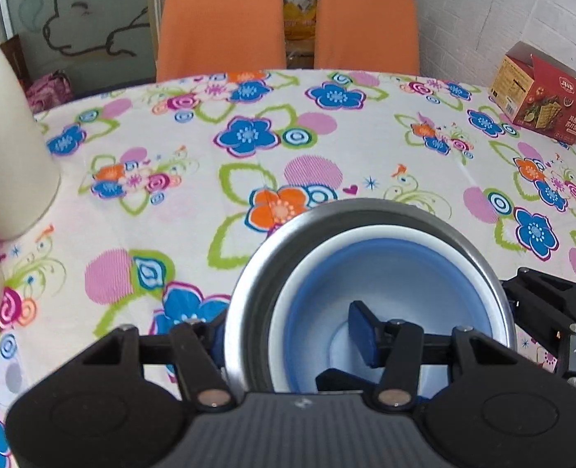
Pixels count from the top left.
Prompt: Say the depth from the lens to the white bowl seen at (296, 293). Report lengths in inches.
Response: Approximately 4.6 inches

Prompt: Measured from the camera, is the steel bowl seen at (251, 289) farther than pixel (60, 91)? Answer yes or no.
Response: No

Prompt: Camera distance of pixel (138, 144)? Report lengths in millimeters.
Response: Approximately 341 millimeters

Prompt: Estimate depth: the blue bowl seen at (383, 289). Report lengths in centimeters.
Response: Approximately 14.8 centimeters

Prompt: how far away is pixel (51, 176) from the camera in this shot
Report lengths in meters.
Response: Approximately 0.282 meters

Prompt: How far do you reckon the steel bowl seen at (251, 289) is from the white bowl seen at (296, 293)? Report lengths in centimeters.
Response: Approximately 1.8 centimeters

